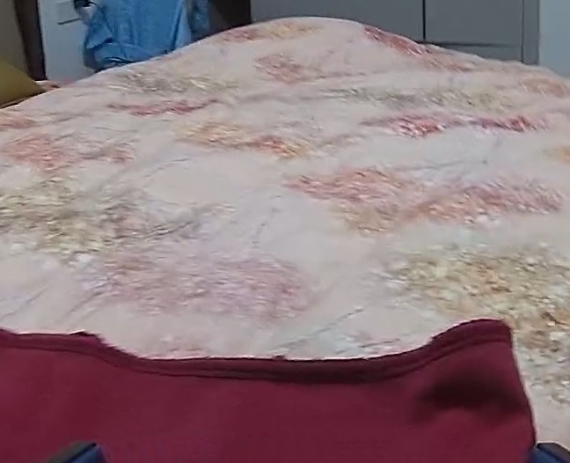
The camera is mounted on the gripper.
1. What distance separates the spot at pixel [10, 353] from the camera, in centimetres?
36.7 cm
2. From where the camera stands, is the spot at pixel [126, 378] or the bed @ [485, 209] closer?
The spot at pixel [126, 378]
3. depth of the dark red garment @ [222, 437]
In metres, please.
0.294 m
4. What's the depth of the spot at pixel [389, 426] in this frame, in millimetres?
287 mm
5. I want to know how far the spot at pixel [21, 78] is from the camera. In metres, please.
1.776 m
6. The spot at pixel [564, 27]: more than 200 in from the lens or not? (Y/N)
N
